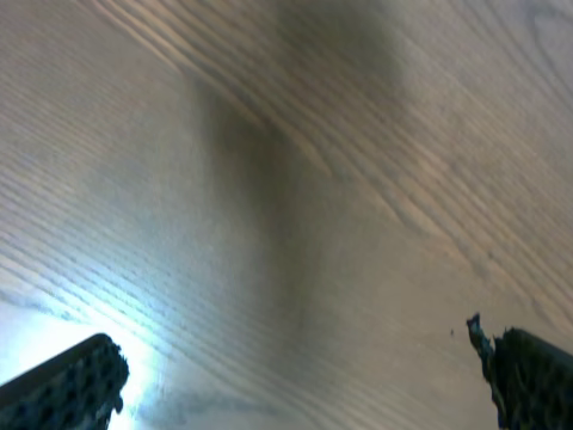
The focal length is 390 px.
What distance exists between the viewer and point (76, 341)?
10.70 inches

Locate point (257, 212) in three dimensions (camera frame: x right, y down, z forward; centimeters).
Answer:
(-2.2, -0.2, 30.1)

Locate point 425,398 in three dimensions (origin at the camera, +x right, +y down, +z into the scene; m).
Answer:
(0.124, 0.164, 0.338)

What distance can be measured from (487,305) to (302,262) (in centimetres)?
18.7

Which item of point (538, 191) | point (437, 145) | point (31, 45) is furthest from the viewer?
point (538, 191)

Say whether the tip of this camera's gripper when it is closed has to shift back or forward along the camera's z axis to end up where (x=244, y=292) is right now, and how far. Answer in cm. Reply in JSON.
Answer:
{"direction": "forward", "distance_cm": 20.4}

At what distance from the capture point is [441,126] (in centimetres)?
33.9

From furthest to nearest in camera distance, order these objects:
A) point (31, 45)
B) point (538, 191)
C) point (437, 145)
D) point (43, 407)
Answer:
point (538, 191) > point (437, 145) > point (31, 45) > point (43, 407)

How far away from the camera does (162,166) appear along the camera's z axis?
28.4cm

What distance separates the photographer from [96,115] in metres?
0.27

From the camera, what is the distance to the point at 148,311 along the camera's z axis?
11.12 inches

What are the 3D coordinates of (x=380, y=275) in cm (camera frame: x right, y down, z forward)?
(8.0, 5.1, 32.6)

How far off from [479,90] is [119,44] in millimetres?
304

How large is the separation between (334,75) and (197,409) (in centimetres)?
28.0

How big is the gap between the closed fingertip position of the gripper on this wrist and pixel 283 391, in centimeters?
23.6

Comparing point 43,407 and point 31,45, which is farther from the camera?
point 31,45

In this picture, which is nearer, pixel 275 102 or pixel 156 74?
pixel 156 74

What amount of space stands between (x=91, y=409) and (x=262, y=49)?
27.5 cm

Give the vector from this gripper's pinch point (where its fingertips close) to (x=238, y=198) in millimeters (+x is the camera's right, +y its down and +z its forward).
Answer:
(-41, -46, 202)

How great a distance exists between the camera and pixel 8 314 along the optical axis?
0.26 m

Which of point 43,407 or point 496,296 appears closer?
point 43,407

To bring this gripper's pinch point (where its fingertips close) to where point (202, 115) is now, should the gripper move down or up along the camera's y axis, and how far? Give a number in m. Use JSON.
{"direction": "up", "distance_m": 0.107}

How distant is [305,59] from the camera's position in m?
0.31

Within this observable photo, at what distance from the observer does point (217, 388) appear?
295 mm

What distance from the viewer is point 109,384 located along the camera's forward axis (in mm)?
93

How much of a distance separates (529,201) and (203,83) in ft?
1.05

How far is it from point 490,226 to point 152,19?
332mm
